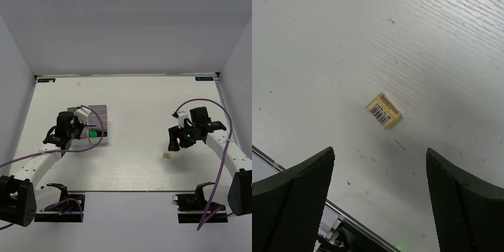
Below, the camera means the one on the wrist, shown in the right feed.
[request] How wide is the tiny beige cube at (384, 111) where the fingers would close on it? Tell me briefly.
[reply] About 2.3 cm, judging by the image.
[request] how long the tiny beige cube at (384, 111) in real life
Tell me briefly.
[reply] Probably 3.4 cm.
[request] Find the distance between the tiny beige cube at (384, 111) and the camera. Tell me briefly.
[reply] 20.9 cm from the camera.
